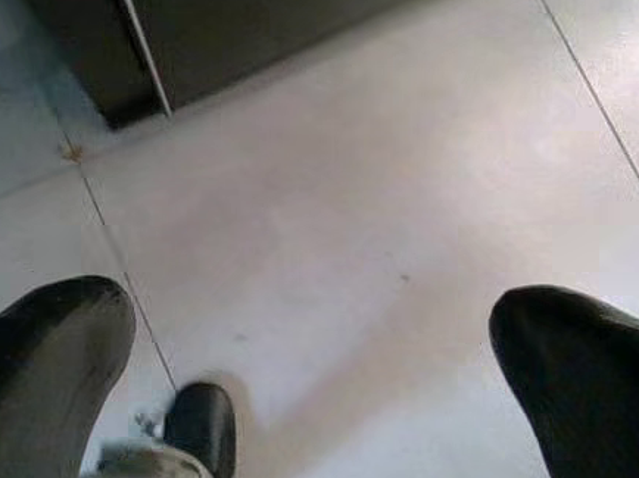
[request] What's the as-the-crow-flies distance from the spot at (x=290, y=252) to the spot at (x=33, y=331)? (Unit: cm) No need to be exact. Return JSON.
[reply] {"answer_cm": 57}
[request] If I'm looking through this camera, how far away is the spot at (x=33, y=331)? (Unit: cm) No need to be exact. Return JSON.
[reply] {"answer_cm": 7}
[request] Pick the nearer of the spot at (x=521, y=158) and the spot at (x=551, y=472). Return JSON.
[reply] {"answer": "spot at (x=551, y=472)"}
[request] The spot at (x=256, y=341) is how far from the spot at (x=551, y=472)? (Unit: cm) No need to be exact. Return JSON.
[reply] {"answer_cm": 55}
